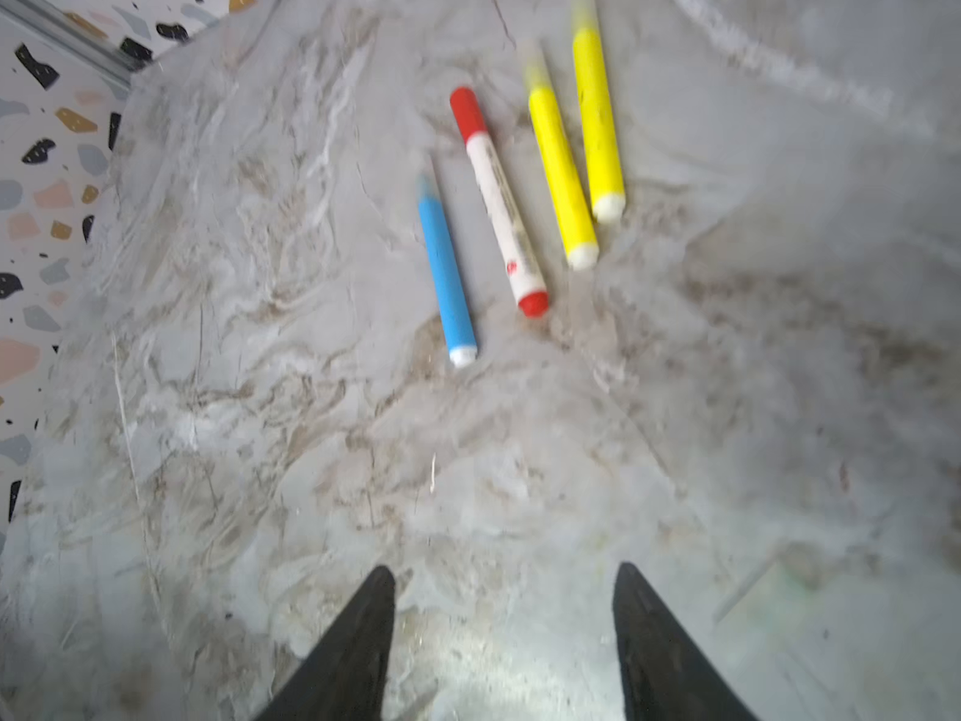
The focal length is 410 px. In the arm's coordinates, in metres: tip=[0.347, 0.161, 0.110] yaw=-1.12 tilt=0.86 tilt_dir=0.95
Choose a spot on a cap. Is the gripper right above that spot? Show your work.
Cap: pixel (465, 106)
Going straight down, the gripper lands at: (607, 530)
Gap right in the image ≈ -0.061 m
Gap up in the image ≈ 0.215 m
Image right, in the arm's axes = (cos(yaw), sin(yaw)) = (cos(-1.12), sin(-1.12)) = (0.436, -0.900)
Image up, in the arm's axes = (-sin(yaw), cos(yaw)) = (0.900, 0.436)
Move = gap right × image right + gap up × image up = -0.061 × (0.436, -0.900) + 0.215 × (0.900, 0.436) = (0.167, 0.149) m
New position = tip + move = (0.347, 0.161) + (0.167, 0.149) = (0.514, 0.310) m
Length of the move = √(0.167² + 0.149²) = 0.224 m
Lined up (within 0.02 m)? 0.224 ≥ 0.02, so no
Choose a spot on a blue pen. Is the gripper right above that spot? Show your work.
Blue pen: pixel (445, 271)
Going straight down, the gripper lands at: (607, 530)
Gap right in the image ≈ -0.076 m
Gap up in the image ≈ 0.122 m
Image right, in the arm's axes = (cos(yaw), sin(yaw)) = (cos(-1.12), sin(-1.12)) = (0.436, -0.900)
Image up, in the arm's axes = (-sin(yaw), cos(yaw)) = (0.900, 0.436)
Move = gap right × image right + gap up × image up = -0.076 × (0.436, -0.900) + 0.122 × (0.900, 0.436) = (0.077, 0.122) m
New position = tip + move = (0.347, 0.161) + (0.077, 0.122) = (0.424, 0.283) m
Length of the move = √(0.077² + 0.122²) = 0.144 m
Lined up (within 0.02 m)? 0.144 ≥ 0.02, so no
